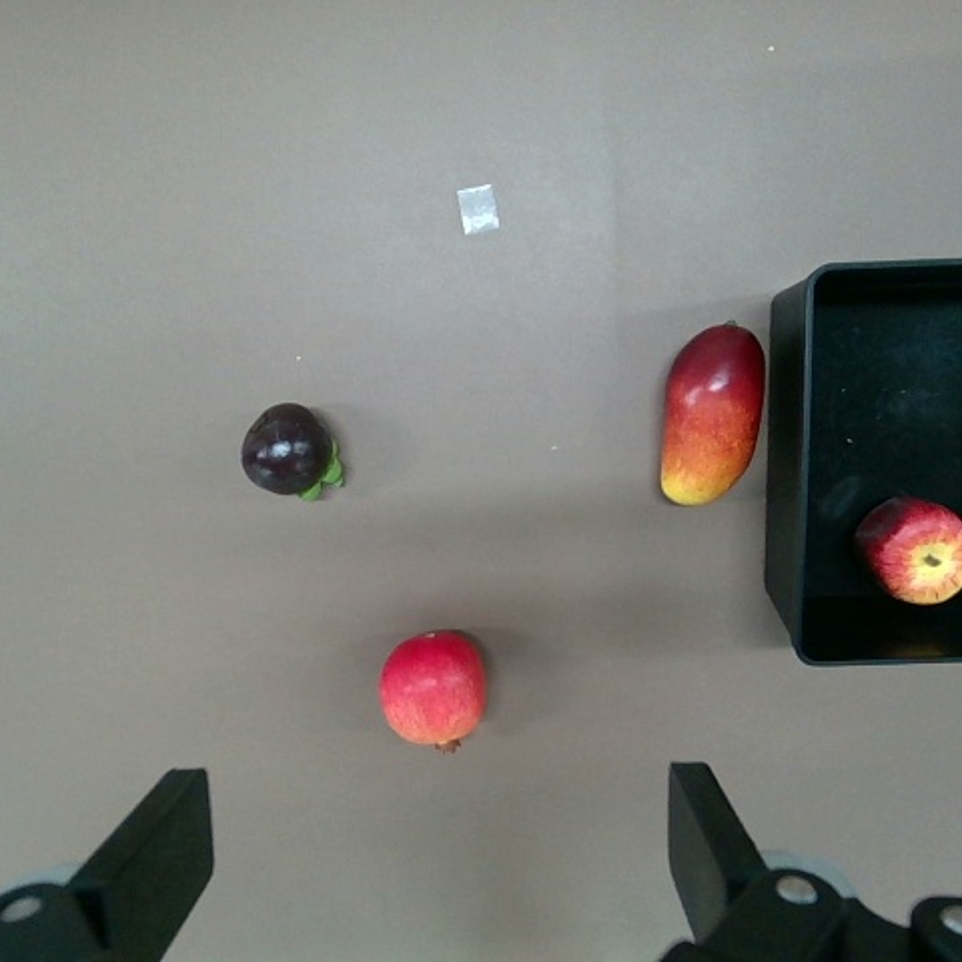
**Reading the picture as a north-up map, is the purple fruit at pixel x=287, y=451 further north than the pomegranate?
A: no
B: yes**
B

**If y counts upward from the bottom of the image, does min(y of the purple fruit at pixel x=287, y=451, y of the pomegranate) equal the y of the purple fruit at pixel x=287, y=451?
A: no
B: yes**
A

**Which side edge of the image is the purple fruit at pixel x=287, y=451 close to, left or right?
A: right
B: left**
B

